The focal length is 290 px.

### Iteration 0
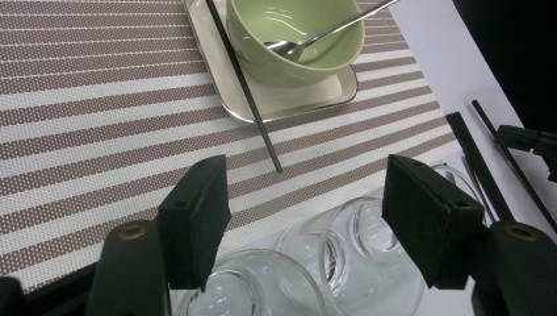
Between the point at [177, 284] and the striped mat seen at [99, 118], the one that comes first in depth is the point at [177, 284].
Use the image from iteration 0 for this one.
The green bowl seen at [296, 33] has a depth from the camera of 290 millimeters.
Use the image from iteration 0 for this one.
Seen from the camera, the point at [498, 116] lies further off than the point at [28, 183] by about 244 millimeters.

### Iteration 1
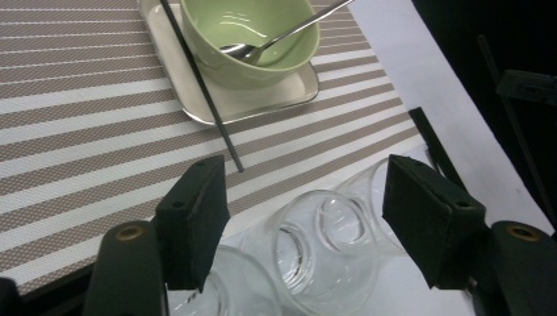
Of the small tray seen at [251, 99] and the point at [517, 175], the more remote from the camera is the point at [517, 175].
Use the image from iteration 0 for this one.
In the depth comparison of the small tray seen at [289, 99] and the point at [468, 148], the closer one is the small tray seen at [289, 99].
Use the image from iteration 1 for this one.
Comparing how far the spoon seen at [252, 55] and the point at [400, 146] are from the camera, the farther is the point at [400, 146].

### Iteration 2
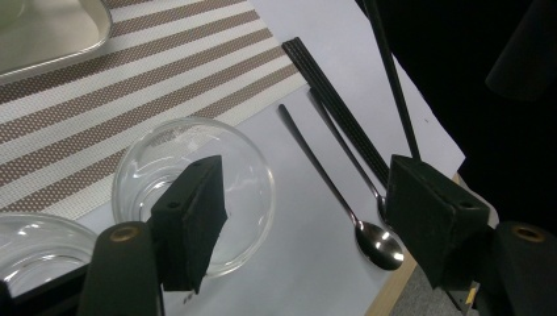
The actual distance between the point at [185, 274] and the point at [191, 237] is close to 9 millimeters.
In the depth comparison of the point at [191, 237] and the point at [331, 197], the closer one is the point at [191, 237].
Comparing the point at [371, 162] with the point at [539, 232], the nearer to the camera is the point at [539, 232].

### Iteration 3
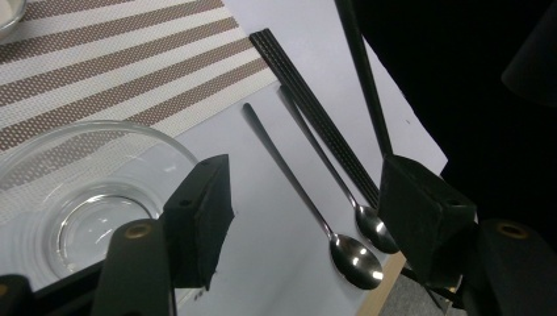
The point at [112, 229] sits 165 millimeters from the camera.
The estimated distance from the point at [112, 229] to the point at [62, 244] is 24 millimeters.
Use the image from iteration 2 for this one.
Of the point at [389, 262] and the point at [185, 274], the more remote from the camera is the point at [389, 262].
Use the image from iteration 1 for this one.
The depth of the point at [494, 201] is 397 millimeters.
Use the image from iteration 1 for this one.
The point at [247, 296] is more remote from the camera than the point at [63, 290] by 157 millimeters.
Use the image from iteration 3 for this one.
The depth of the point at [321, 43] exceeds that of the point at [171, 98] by 112 millimeters.
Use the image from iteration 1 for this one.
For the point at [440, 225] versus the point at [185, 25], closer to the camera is the point at [440, 225].
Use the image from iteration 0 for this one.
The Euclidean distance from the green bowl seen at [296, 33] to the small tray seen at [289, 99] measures 72 millimeters.
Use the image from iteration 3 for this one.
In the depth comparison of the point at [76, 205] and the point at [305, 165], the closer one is the point at [76, 205].
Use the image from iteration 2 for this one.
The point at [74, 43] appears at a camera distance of 198 millimeters.
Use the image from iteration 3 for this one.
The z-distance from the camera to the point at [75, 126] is 171 millimeters.
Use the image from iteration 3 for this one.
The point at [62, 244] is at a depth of 150 millimeters.
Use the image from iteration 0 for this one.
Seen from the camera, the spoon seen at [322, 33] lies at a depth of 262 millimeters.
